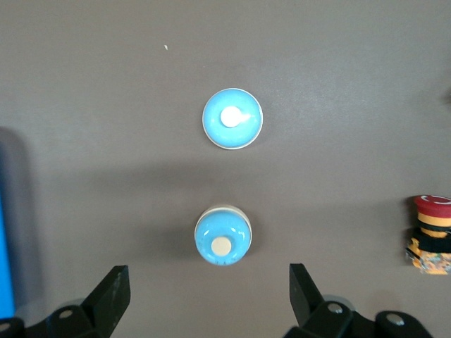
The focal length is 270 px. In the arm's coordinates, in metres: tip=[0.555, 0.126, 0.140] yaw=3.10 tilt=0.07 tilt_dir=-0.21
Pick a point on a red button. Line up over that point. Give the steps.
Red button: at (433, 205)
Going straight down, the gripper lands at: (224, 215)
Gap right in the image: about 0.210 m
Gap up in the image: about 0.011 m
Image right, in the arm's axes = (cos(yaw), sin(yaw)) = (cos(3.10), sin(3.10)) = (-0.999, 0.042)
Image up, in the arm's axes = (-sin(yaw), cos(yaw)) = (-0.042, -0.999)
Move = gap right * image right + gap up * image up = 0.210 * (-0.999, 0.042) + 0.011 * (-0.042, -0.999) = (-0.210, -0.002) m
Target = tip + move = (0.555, 0.126) + (-0.210, -0.002) = (0.345, 0.124) m
Length of the move = sqrt((-0.210)^2 + (-0.002)^2) = 0.210 m
Lined up before the move (within 0.02 m)? 0.210 >= 0.02, so no
